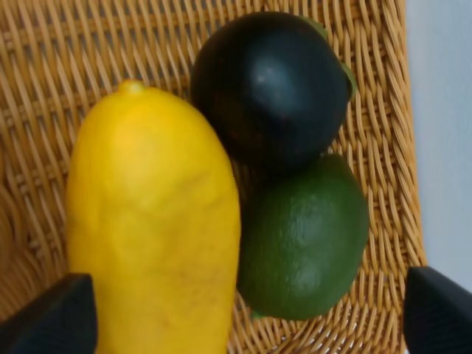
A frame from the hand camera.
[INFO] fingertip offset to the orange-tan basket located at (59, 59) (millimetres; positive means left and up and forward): [65, 50, 71]
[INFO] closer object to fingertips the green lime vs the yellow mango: yellow mango
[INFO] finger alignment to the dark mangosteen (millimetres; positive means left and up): [-9, 47]
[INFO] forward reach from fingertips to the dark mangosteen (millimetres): 47
